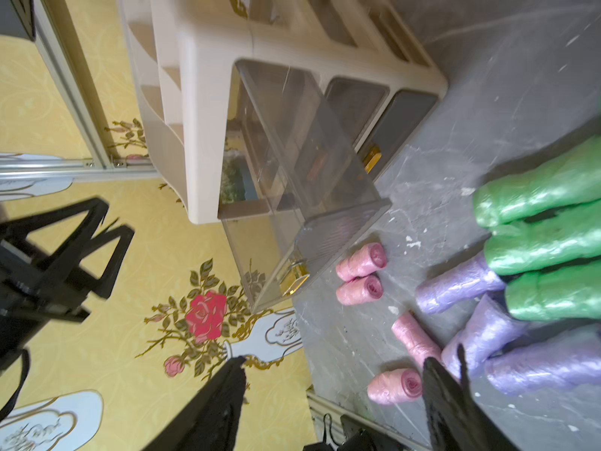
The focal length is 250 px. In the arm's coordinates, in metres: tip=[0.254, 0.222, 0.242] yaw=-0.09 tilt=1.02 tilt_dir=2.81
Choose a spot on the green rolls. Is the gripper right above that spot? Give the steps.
Green rolls: at (567, 238)
Spot straight below the gripper: (545, 259)
Error right in the image ≈ 0.009 m
Error up in the image ≈ 0.020 m
Image right, in the arm's axes = (cos(yaw), sin(yaw)) = (cos(-0.09), sin(-0.09)) = (0.996, -0.090)
Image up, in the arm's axes = (-sin(yaw), cos(yaw)) = (0.090, 0.996)
Move = error right · image right + error up · image up = 0.009 · (0.996, -0.090) + 0.020 · (0.090, 0.996) = (0.011, 0.019) m
Target = tip + move = (0.254, 0.222) + (0.011, 0.019) = (0.265, 0.241) m
Length of the move = √(0.011² + 0.019²) = 0.022 m
Lined up (within 0.02 m)? 0.022 ≥ 0.02, so no
